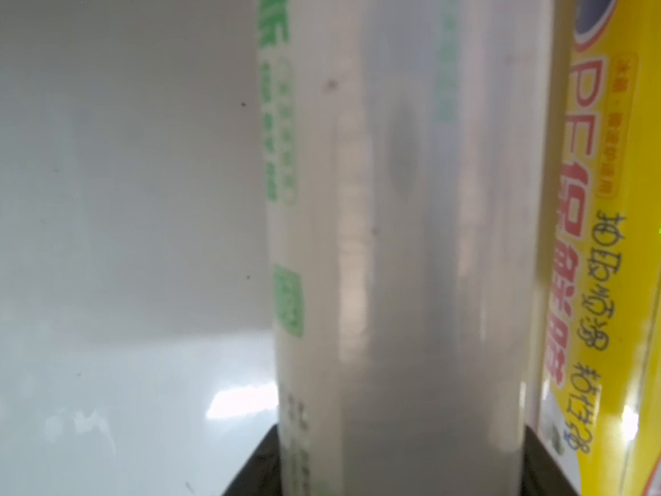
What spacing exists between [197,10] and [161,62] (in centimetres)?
1.7

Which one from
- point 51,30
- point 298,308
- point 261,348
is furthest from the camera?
point 261,348

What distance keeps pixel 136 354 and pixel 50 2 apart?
9.7 cm

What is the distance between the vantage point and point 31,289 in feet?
0.44

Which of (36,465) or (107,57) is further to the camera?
(36,465)

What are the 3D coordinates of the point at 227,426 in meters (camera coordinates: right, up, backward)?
(-0.034, -0.059, -0.149)

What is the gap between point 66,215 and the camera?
12.7 centimetres

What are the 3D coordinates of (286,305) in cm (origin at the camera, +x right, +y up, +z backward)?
(-0.7, -0.9, -7.1)

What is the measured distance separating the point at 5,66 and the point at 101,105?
0.02 m

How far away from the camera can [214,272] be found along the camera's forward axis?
133 millimetres

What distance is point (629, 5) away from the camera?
0.08 meters

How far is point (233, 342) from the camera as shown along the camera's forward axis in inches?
5.51

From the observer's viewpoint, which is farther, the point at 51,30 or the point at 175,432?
the point at 175,432

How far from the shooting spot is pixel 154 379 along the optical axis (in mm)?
142

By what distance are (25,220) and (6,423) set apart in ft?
0.21

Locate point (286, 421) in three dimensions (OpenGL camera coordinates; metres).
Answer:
(-0.007, -0.030, -0.075)

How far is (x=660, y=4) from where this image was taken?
72 mm

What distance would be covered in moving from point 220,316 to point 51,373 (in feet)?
0.17

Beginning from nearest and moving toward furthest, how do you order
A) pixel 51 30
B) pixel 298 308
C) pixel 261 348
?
1. pixel 298 308
2. pixel 51 30
3. pixel 261 348

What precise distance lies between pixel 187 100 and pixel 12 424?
111mm

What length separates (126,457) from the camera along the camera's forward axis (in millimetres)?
150

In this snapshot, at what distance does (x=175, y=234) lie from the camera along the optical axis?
0.13 m

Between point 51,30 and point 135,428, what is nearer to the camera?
point 51,30
